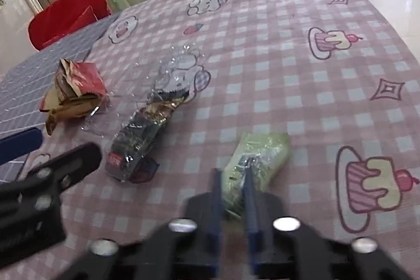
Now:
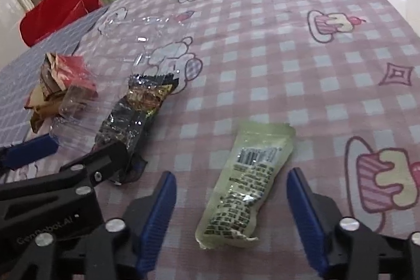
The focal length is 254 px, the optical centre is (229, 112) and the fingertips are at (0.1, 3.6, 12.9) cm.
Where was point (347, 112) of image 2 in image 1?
[340, 123]
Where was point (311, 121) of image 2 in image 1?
[307, 131]
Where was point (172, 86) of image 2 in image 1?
[183, 98]
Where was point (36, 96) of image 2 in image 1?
[51, 100]
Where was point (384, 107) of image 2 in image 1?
[373, 119]
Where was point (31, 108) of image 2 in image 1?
[46, 111]
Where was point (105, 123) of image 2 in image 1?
[121, 129]
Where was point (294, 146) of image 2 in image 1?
[289, 153]
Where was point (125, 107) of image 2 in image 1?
[141, 117]
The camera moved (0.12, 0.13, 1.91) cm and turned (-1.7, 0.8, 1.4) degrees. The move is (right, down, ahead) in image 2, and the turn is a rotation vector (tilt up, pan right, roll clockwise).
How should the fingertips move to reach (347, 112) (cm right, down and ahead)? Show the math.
In image 1: (340, 123)
Lens distortion: too large to triangulate
Estimated depth ≈ 14.2 cm
Right of the camera ≈ 7.2 cm
Down from the camera ≈ 0.0 cm
From the fingertips = (right, down, depth) - fingertips = (7.2, 0.0, 14.2) - (0.1, 3.6, 12.9) = (7.1, -3.6, 1.3) cm
Would closing now pinch that exact spot? no
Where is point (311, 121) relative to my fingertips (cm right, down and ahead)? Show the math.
In image 1: (307, 131)
Lens distortion: small
With the camera's turn undone = (307, 131) rotated by (1.7, -0.8, -1.4) degrees = (303, 122)
Shift in x = 303 - 311 = -8 px, too small to triangulate
Estimated depth ≈ 14.6 cm
Right of the camera ≈ 4.9 cm
Down from the camera ≈ 0.6 cm
From the fingertips = (right, down, depth) - fingertips = (4.9, 0.6, 14.6) - (0.1, 3.6, 12.9) = (4.8, -3.0, 1.7) cm
Would closing now pinch that exact spot? no
